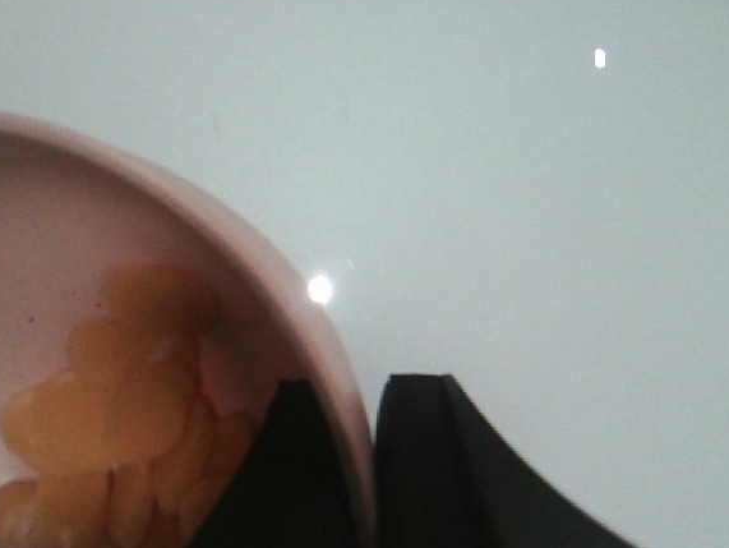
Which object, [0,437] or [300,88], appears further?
[300,88]

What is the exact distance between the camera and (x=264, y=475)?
0.087 meters

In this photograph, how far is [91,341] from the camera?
0.142m

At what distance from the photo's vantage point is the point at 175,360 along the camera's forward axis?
14.6 cm

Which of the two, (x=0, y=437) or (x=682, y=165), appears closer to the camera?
(x=0, y=437)

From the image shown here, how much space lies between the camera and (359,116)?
0.410 metres

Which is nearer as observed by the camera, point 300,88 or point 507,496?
point 507,496

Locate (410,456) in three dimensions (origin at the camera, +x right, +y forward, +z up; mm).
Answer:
(7, 91, -26)

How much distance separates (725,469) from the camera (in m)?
0.304

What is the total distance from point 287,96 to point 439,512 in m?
0.374

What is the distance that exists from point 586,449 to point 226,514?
265mm

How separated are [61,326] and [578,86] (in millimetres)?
379

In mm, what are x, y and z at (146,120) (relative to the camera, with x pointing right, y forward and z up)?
(-142, 406, 100)

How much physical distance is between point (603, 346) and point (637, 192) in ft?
0.355

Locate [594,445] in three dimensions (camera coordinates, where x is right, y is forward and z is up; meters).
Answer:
(0.110, 0.308, -0.082)

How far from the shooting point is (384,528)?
0.078m

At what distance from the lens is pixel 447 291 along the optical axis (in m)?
0.347

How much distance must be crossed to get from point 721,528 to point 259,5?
42.7 cm

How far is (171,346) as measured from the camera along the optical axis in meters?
0.145

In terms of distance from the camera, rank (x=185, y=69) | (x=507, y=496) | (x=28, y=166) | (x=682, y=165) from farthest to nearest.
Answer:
(x=185, y=69) > (x=682, y=165) > (x=28, y=166) > (x=507, y=496)

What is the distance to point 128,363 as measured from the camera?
14.3cm

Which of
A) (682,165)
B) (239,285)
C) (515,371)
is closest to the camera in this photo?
(239,285)

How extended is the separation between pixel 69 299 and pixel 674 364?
0.295 meters
